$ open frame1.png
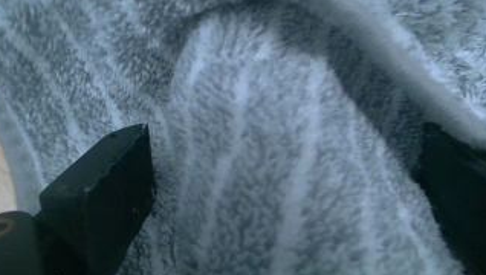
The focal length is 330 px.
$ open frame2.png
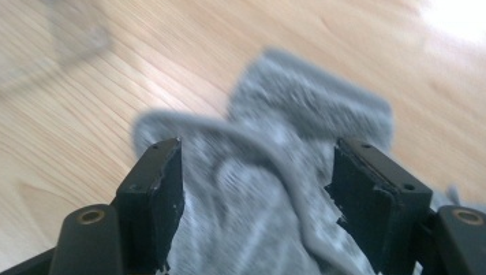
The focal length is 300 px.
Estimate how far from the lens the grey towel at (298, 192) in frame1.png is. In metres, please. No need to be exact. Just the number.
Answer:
0.07
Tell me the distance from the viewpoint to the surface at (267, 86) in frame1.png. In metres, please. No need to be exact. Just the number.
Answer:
0.08
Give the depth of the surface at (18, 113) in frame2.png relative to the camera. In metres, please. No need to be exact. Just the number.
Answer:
0.21
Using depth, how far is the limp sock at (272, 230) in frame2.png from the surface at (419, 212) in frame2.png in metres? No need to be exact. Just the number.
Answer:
0.12
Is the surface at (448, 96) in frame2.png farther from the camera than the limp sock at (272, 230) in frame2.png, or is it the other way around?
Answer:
surface at (448, 96) in frame2.png
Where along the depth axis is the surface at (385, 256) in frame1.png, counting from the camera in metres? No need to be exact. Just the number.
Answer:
0.07
